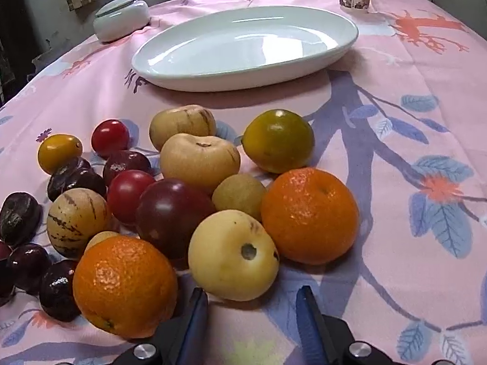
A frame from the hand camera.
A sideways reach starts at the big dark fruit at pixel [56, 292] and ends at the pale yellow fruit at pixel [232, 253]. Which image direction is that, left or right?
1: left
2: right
2
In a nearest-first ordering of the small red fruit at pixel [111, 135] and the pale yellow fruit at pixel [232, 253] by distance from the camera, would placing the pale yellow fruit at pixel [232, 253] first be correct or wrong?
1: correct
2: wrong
1
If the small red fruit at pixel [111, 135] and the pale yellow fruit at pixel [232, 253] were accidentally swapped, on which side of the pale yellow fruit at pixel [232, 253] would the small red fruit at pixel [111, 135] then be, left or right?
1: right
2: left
1
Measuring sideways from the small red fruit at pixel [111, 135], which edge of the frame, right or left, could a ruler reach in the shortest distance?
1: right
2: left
2
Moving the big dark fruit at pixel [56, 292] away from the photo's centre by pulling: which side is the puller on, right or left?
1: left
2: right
1
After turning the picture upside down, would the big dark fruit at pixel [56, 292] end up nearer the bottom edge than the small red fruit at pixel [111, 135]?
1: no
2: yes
1
